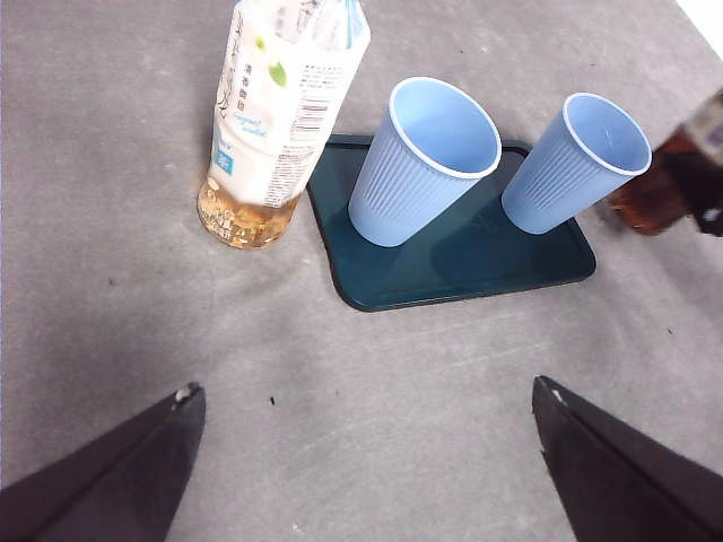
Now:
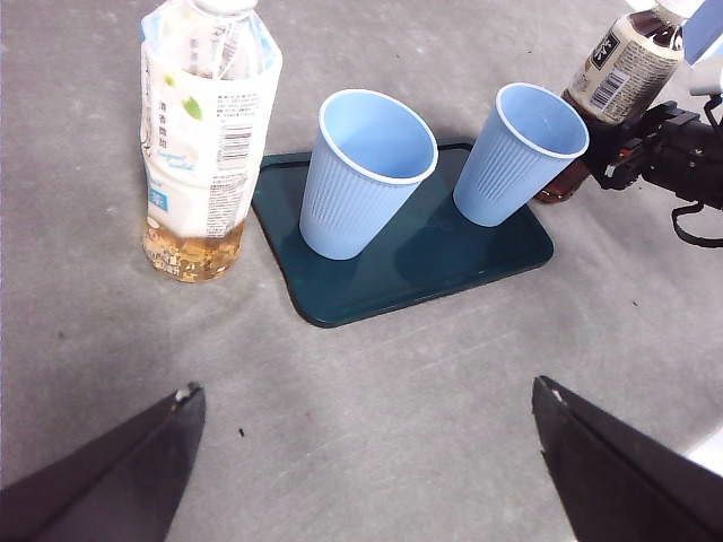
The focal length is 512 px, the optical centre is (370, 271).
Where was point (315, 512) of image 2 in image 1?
[335, 489]
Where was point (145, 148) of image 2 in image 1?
[220, 109]
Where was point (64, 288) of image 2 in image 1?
[119, 237]
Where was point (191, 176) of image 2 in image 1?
[262, 142]
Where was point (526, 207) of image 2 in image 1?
[574, 219]
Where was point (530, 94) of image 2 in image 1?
[597, 105]
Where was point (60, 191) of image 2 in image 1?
[123, 142]
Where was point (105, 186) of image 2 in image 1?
[167, 143]
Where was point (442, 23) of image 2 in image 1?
[509, 24]
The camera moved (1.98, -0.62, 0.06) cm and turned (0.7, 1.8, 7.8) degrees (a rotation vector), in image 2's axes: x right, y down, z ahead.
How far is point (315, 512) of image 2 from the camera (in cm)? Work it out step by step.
In image 1: (335, 489)
Lens distortion: small
With the camera's turn undone = (335, 489) rotated by (-0.7, -1.8, -7.8) degrees = (349, 501)
Shift in x = 349 − 315 = 34 px
Pixels from centre = 349 − 370 = -21 px
Depth = (focal length × move right − pixels from centre × move ahead) ÷ shift = (512 × 1.98 − (-21) × 0.06) ÷ 34 = (1013.76 − (-1.26)) ÷ 34 = 1015.02 ÷ 34 = 29.9 cm
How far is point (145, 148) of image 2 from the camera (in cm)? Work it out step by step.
In image 1: (220, 109)
Lens distortion: small
With the camera's turn undone = (220, 109) rotated by (-0.7, -1.8, -7.8) degrees = (183, 137)
Shift in x = 183 − 145 = 38 px
Pixels from centre = 183 − 370 = -187 px
Depth = (focal length × move right − pixels from centre × move ahead) ÷ shift = (512 × 1.98 − (-187) × 0.06) ÷ 38 = (1013.76 − (-11.22)) ÷ 38 = 1024.98 ÷ 38 = 27.0 cm
